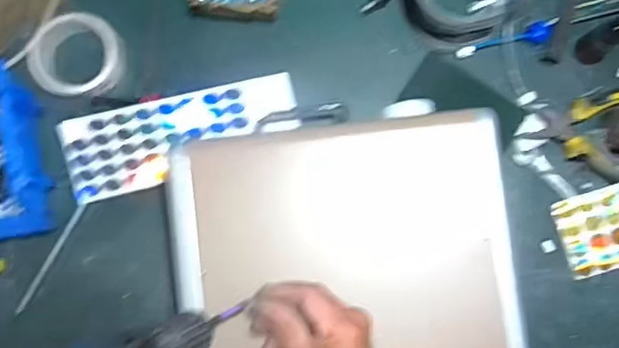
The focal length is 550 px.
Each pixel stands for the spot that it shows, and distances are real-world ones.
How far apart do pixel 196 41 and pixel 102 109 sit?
0.457ft

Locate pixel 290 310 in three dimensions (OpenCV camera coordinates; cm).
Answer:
(-1.4, 11.0, 44.1)

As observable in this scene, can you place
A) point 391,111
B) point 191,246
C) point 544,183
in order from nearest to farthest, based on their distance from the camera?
point 191,246 → point 391,111 → point 544,183

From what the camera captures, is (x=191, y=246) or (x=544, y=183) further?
(x=544, y=183)

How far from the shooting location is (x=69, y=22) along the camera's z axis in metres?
0.674

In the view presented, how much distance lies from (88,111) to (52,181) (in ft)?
0.302

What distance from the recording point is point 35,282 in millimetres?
675

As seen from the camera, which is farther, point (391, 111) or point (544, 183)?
point (544, 183)

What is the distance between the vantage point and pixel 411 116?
1.892 feet

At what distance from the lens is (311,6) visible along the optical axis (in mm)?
692

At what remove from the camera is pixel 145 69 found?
0.706 metres

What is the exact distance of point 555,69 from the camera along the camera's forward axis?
2.191 ft

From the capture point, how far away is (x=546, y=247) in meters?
0.647

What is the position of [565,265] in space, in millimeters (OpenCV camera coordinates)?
(315, 112, 644)

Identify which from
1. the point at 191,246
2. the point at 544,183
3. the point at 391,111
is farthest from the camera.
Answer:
the point at 544,183

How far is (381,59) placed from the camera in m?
0.696

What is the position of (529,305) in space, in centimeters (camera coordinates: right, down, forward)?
(27.0, 16.1, 64.2)

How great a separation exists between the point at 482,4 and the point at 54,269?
578 mm

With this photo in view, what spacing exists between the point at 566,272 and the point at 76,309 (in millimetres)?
587

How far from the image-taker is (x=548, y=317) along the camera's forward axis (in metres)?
0.638

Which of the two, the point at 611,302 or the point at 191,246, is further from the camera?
the point at 611,302

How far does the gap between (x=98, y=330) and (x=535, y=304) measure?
1.710 feet

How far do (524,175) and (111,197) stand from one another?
0.495 metres
